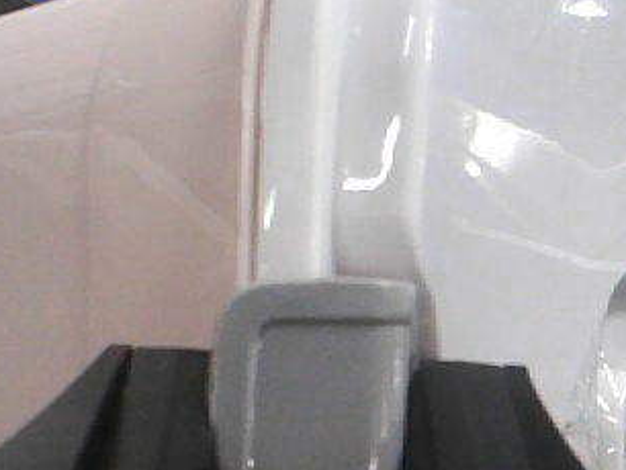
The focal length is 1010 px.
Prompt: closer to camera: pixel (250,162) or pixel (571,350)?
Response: Pixel (250,162).

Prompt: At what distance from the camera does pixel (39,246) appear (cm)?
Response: 19.1 centimeters.

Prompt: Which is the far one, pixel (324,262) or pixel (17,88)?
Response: Pixel (17,88).

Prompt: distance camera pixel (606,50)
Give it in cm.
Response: 19.9 centimeters.

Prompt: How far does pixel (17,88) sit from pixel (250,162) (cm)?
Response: 9.2 centimeters.

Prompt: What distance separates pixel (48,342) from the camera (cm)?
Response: 18.9 centimeters.

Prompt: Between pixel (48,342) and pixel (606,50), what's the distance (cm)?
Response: 12.1 centimeters.

